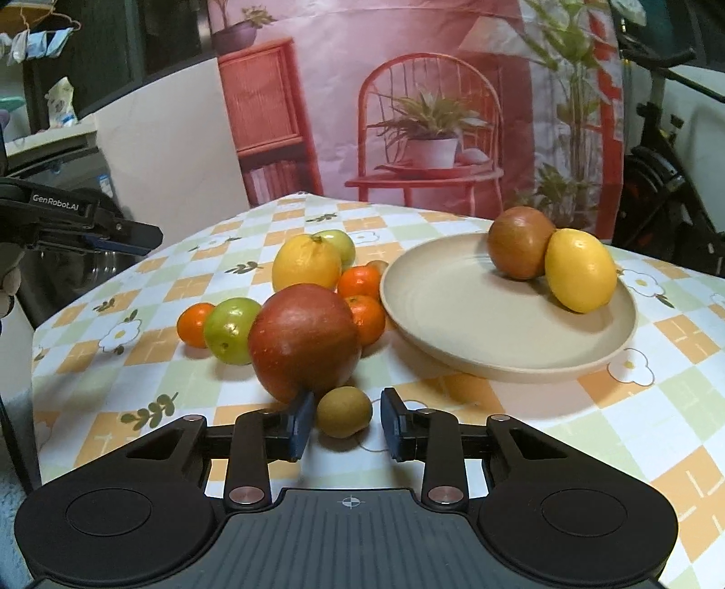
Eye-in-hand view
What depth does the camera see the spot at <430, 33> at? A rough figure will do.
26 in

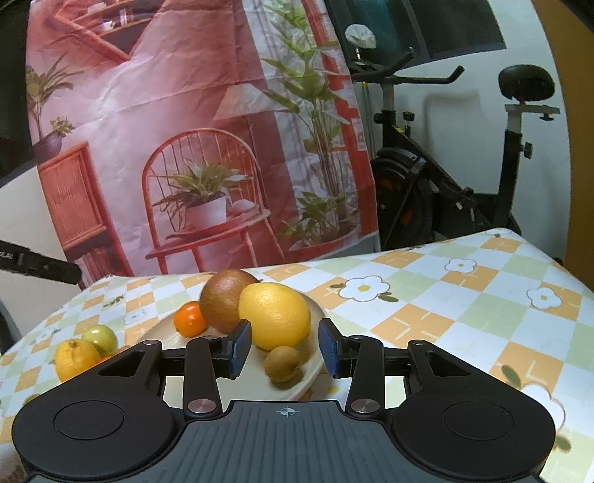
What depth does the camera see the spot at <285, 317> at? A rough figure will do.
9 in

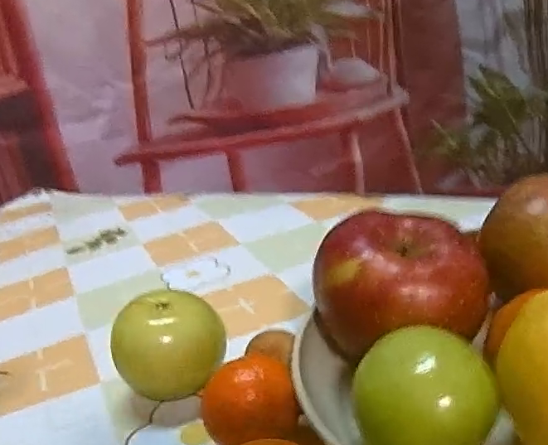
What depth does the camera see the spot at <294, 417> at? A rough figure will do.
8 in

